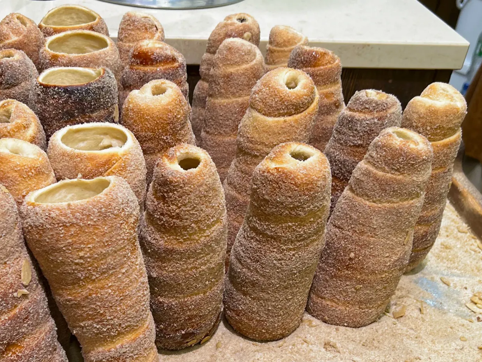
Operator: Answer this for the image: the spot at pixel 100,89 closer to the camera than the spot at pixel 128,302? Write 1 for yes and 0 for no.
Robot: 0
Operator: Distance of the cake opening at 69,190 from the lens? Answer in a sentence.
Robot: From where the picture was taken, the cake opening at 69,190 is about 16.9 in away.
Operator: Tell me the distance from the viewpoint to the spot at pixel 197,182. Answer in a sentence.
Robot: From the lens, the spot at pixel 197,182 is about 17.3 in away.
Operator: Guess how far the spot at pixel 4,320 is from the lens. Answer in a sentence.
Robot: The camera sees the spot at pixel 4,320 at a depth of 16.8 in.
Operator: How far is it from the spot at pixel 100,89 over to the cake opening at 69,190? Answer in a sentence.
Robot: The straight-line distance between the spot at pixel 100,89 and the cake opening at 69,190 is 5.0 in.
Operator: Could you tell me how far apart the spot at pixel 128,302 and the spot at pixel 197,182 really are? Answer in a sentence.
Robot: The estimated distance from the spot at pixel 197,182 to the spot at pixel 128,302 is 4.2 in.
